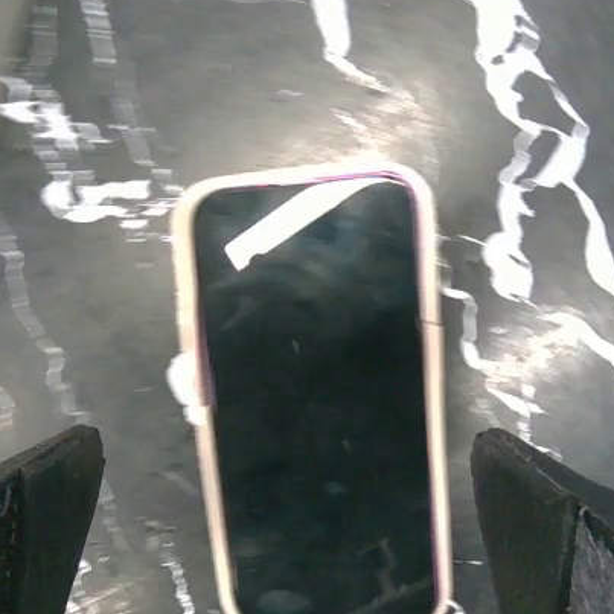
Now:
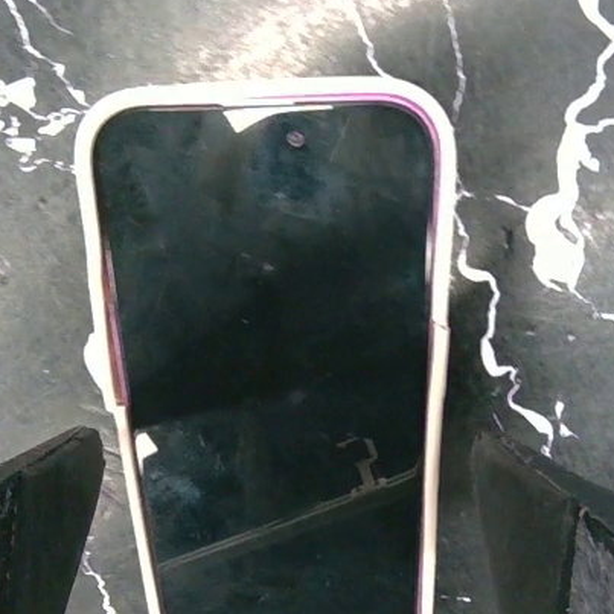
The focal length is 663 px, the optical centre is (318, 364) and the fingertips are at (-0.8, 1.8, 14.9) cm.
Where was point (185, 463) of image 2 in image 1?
[251, 450]
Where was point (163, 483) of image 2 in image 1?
[234, 468]
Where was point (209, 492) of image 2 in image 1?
[268, 473]
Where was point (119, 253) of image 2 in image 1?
[207, 289]
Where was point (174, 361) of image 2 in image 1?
[245, 368]
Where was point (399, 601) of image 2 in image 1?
[422, 559]
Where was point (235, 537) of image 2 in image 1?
[288, 509]
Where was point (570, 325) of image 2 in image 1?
[527, 325]
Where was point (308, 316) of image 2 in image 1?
[339, 326]
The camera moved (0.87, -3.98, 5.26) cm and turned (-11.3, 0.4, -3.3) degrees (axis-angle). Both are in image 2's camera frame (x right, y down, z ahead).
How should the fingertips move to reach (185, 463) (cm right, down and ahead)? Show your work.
Same point in image 1: (251, 450)
Lens distortion: small
Without the rotation = (251, 450) rotated by (11.3, -0.4, 3.3) degrees = (246, 315)
Disparity in y = 315 - 463 = -148 px
Pixels from centre = 315 - 364 = -49 px
Depth = (focal length * move down - pixels from centre * move ahead) / disparity = (663 * (-3.98) - (-49) * 5.26) / (-148) = (-2638.74 - (-257.74)) / (-148) = -2381 / (-148) = 16.1 cm
Right of the camera = (x - centre x) * depth / focal length = (185 - 318) * 16.1 / 663 = -3.2 cm
Down from the camera = (y - centre y) * depth / focal length = (463 - 364) * 16.1 / 663 = 2.4 cm
Offset = (right, down, depth) - fingertips = (-3.2, 2.4, 16.1) - (-0.8, 1.8, 14.9) = (-2.4, 0.6, 1.2) cm
Between the fingers? maybe
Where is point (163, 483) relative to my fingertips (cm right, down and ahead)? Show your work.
Same point in image 1: (234, 468)
Lens distortion: small
Without the rotation = (234, 468) rotated by (11.3, -0.4, 3.3) degrees = (228, 331)
Disparity in y = 331 - 483 = -152 px
Pixels from centre = 331 - 364 = -33 px
Depth = (focal length * move down - pixels from centre * move ahead) / disparity = (663 * (-3.98) - (-33) * 5.26) / (-152) = (-2638.74 - (-173.58)) / (-152) = -2465.16 / (-152) = 16.2 cm
Right of the camera = (x - centre x) * depth / focal length = (163 - 318) * 16.2 / 663 = -3.8 cm
Down from the camera = (y - centre y) * depth / focal length = (483 - 364) * 16.2 / 663 = 2.9 cm
Offset = (right, down, depth) - fingertips = (-3.8, 2.9, 16.2) - (-0.8, 1.8, 14.9) = (-3.0, 1.1, 1.3) cm
Between the fingers? maybe
